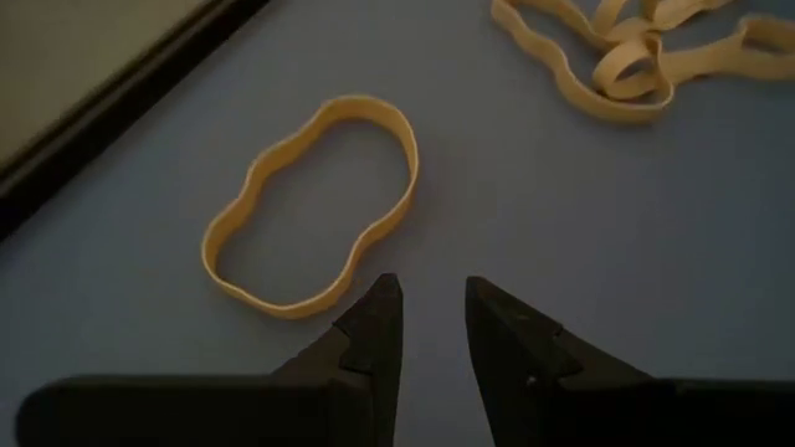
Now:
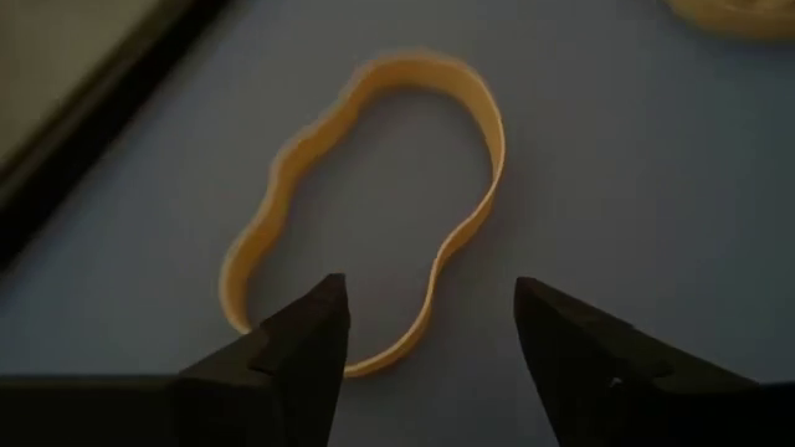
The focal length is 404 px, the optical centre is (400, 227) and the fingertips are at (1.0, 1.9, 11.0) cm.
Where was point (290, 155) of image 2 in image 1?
[262, 162]
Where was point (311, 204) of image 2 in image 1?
[274, 197]
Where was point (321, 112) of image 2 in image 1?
[291, 132]
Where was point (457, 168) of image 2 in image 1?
[385, 178]
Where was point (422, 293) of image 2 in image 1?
[342, 263]
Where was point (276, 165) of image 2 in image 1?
[252, 168]
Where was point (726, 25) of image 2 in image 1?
[588, 106]
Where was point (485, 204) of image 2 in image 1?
[402, 203]
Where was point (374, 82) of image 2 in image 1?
[334, 113]
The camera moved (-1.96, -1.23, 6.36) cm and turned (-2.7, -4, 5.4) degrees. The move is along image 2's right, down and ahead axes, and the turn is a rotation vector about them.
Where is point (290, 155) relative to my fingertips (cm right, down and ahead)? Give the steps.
Match in image 1: (262, 162)
Lens distortion: small
Corrected for the turn = (262, 162) rotated by (2.7, 4, -5.4) degrees = (286, 156)
Disparity in x = 286 - 290 = -4 px, too small to triangulate
Depth by eye: about 17.5 cm
Right of the camera = (x - centre x) * depth / focal length = (290 - 400) * 17.5 / 404 = -4.8 cm
Down from the camera = (y - centre y) * depth / focal length = (155 - 227) * 17.5 / 404 = -3.1 cm
From the fingertips = (right, down, depth) - fingertips = (-4.8, -3.1, 17.5) - (1.0, 1.9, 11.0) = (-5.8, -5.0, 6.5) cm
Would the fingertips close on that exact spot? no
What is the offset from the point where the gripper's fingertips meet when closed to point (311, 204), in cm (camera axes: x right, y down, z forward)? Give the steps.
Match in image 1: (274, 197)
Lens distortion: small
Corrected for the turn = (274, 197) rotated by (2.7, 4, -5.4) degrees = (301, 189)
Disparity in y = 189 - 204 = -15 px
Pixels from centre = 189 - 227 = -38 px
Depth = (focal length * move down - pixels from centre * move ahead) / disparity = (404 * (-1.23) - (-38) * 6.36) / (-15) = (-496.92 - (-241.68)) / (-15) = -255.24 / (-15) = 17.0 cm
Right of the camera = (x - centre x) * depth / focal length = (311 - 400) * 17.0 / 404 = -3.7 cm
Down from the camera = (y - centre y) * depth / focal length = (204 - 227) * 17.0 / 404 = -1.0 cm
From the fingertips = (right, down, depth) - fingertips = (-3.7, -1.0, 17.0) - (1.0, 1.9, 11.0) = (-4.7, -2.9, 6.0) cm
Would the fingertips close on that exact spot? no
